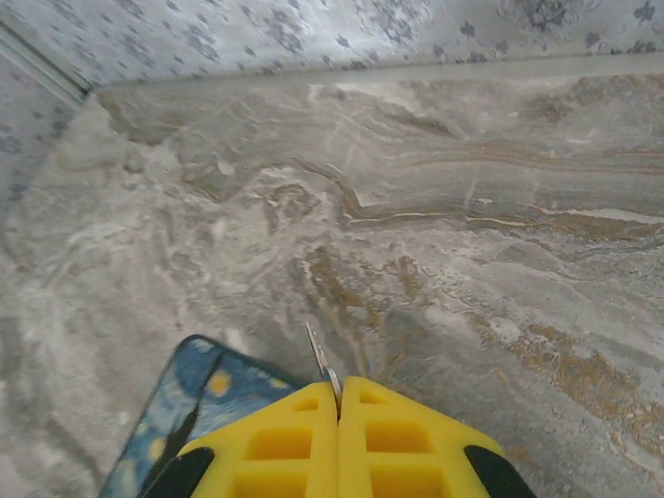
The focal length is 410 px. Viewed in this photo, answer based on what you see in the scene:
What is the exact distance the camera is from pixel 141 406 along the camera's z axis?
316 mm

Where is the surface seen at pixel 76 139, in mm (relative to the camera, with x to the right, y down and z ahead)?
(-351, -150, 547)

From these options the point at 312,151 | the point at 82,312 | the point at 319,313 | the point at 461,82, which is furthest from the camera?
the point at 82,312

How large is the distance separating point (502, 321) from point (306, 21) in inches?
12.27

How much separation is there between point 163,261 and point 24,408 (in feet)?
0.602

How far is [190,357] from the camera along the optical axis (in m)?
0.221

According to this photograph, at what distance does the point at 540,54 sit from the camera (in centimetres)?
31.9

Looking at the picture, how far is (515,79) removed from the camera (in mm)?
305

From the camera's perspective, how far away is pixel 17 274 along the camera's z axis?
0.466 m

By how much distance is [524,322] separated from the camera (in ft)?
0.765

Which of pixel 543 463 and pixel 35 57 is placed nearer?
pixel 543 463

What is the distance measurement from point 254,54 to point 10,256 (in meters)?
0.381

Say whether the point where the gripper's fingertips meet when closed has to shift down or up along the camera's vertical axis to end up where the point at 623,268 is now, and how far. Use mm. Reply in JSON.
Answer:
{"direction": "up", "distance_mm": 25}

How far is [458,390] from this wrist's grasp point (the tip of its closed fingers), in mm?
162

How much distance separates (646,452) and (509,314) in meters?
0.087

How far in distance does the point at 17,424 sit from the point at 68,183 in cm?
28.5

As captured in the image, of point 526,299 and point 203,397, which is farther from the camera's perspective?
point 526,299

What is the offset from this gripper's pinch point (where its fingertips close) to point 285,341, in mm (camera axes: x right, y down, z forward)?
(-35, 31, 196)

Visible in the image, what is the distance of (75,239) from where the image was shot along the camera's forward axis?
448 mm

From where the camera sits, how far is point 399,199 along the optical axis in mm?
301

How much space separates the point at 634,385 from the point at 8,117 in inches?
30.39

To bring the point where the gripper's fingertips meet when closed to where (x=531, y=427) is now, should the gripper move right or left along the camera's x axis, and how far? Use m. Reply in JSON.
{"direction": "right", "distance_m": 0.103}

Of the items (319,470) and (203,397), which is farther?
(203,397)

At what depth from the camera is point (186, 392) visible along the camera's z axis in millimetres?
214

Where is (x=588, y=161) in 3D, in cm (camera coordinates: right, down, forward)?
(16.4, -5.7, 25.7)

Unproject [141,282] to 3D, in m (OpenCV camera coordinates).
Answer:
(-0.179, 0.031, 0.376)

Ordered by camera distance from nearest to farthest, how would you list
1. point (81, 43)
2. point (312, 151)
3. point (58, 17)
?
point (312, 151) → point (58, 17) → point (81, 43)
